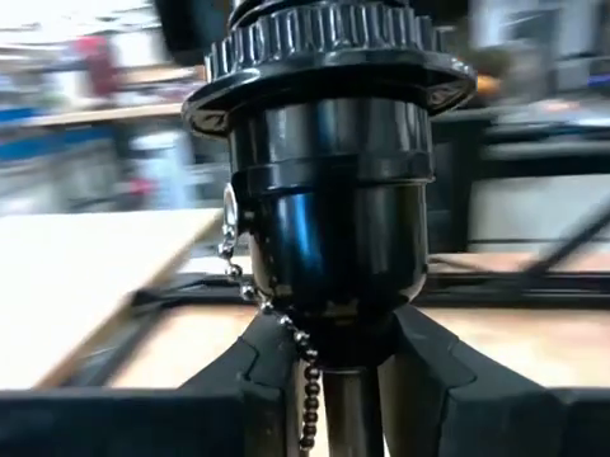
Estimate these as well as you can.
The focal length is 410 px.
Q: Farther one, the spot at (195, 326) or the black socket @ (327, 178)? Reply in plain English.
A: From the camera's viewpoint, the farther of the spot at (195, 326) and the black socket @ (327, 178) is the spot at (195, 326).
Q: How much more depth does the spot at (153, 225) have than the spot at (364, 31)? Reply in plain English.
A: Compared with the spot at (364, 31), the spot at (153, 225) is farther from the lens by 95.9 centimeters.
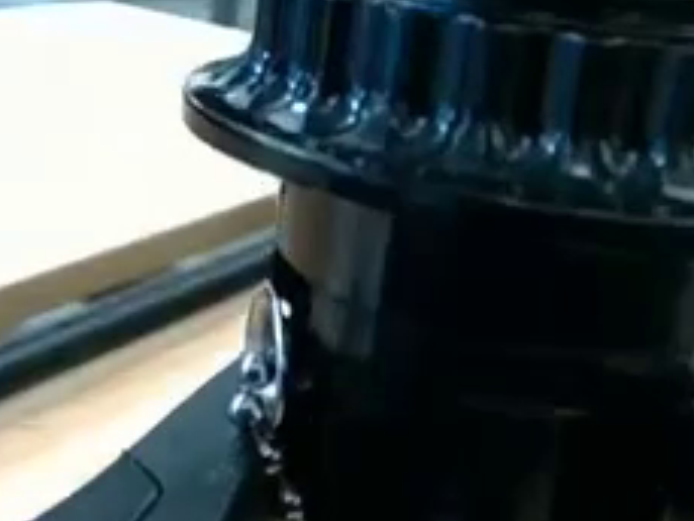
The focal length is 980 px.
Q: How much more depth does the spot at (71, 204) have than the spot at (628, 216)? Reply in plain English.
A: Compared with the spot at (628, 216), the spot at (71, 204) is farther from the lens by 66.8 centimeters.
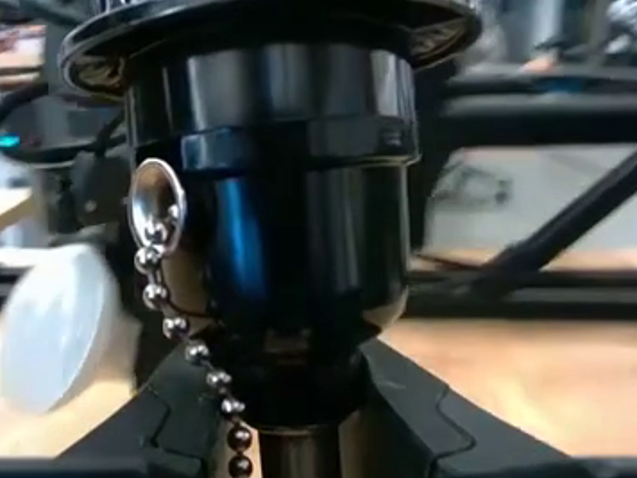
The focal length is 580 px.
Q: How much more depth does the spot at (49, 346) have than the spot at (233, 165)? Reply in plain English.
A: Compared with the spot at (233, 165), the spot at (49, 346) is farther from the lens by 19.7 centimeters.
